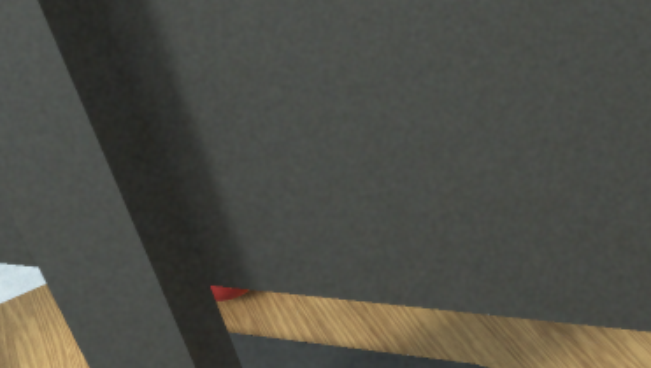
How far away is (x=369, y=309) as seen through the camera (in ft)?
1.915

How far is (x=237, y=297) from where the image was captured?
609 millimetres

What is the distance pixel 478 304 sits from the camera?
1.209 feet

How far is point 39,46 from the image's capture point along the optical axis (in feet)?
1.103

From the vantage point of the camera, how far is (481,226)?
347 mm

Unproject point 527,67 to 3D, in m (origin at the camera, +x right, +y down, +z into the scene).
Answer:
(0.055, -0.031, 0.306)

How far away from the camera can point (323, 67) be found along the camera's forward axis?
1.093 feet

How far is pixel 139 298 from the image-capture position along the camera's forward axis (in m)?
0.396

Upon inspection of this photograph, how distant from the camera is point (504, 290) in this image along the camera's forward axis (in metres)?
0.360

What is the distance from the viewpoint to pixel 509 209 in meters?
0.339
